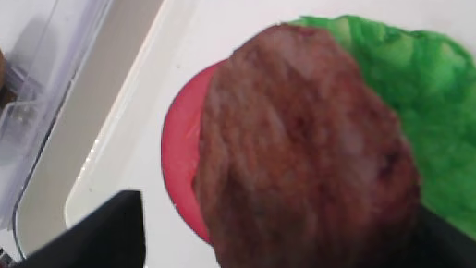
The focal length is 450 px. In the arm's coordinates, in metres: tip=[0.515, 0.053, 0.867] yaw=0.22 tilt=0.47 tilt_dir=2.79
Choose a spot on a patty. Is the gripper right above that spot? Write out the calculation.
Patty: pixel (310, 197)
Going straight down, the gripper lands at: (259, 218)
Error right in the image ≈ 0.019 m
Error up in the image ≈ 0.013 m
Image right, in the arm's axes = (cos(yaw), sin(yaw)) = (cos(0.22), sin(0.22)) = (0.976, 0.218)
Image up, in the arm's axes = (-sin(yaw), cos(yaw)) = (-0.218, 0.976)
Move = error right × image right + error up × image up = 0.019 × (0.976, 0.218) + 0.013 × (-0.218, 0.976) = (0.016, 0.017) m
Target = tip + move = (0.515, 0.053) + (0.016, 0.017) = (0.531, 0.070) m
Length of the move = √(0.016² + 0.017²) = 0.023 m
Lined up (within 0.02 m)? 0.023 ≥ 0.02, so no
